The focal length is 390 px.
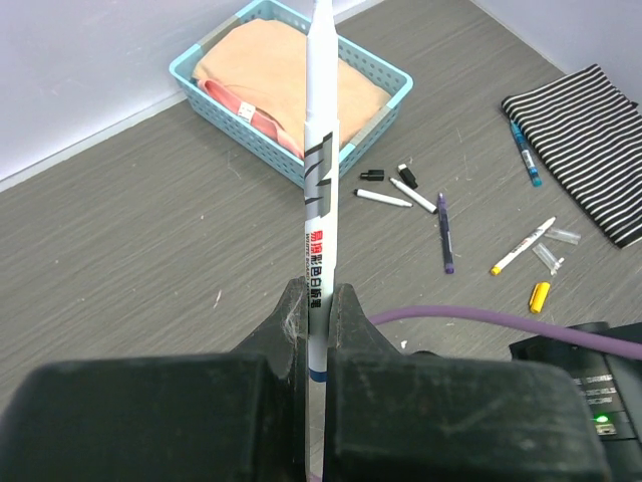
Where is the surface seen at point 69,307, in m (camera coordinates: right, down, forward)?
(-0.324, 0.084, 0.501)

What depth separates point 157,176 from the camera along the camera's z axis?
0.581 meters

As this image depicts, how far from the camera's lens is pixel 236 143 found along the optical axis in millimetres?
604

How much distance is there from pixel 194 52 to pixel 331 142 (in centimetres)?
56.1

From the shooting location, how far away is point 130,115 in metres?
0.633

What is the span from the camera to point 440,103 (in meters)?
0.632

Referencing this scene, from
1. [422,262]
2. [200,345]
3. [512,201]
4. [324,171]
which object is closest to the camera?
[324,171]

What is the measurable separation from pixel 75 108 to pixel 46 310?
0.300 metres

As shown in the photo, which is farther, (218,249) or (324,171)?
(218,249)

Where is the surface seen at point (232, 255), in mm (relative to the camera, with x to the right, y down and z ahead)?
(-120, 17, 528)

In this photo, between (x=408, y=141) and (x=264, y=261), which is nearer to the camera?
(x=264, y=261)

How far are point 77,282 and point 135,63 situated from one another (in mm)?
333

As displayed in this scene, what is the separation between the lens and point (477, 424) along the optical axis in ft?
0.117

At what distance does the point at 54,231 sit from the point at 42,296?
0.312ft

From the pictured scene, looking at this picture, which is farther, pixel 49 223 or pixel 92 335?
pixel 49 223

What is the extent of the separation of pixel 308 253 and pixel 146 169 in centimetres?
54.1

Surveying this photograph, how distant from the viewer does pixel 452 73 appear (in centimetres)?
66.0

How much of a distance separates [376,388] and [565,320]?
548 mm

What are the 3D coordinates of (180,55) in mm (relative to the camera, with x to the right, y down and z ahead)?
(-224, -296, 618)

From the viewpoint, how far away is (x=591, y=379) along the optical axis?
19.4 cm

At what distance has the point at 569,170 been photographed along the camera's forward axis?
567mm

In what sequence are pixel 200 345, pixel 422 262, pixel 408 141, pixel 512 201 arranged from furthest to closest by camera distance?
pixel 408 141 → pixel 512 201 → pixel 422 262 → pixel 200 345

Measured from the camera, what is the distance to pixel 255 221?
549 mm
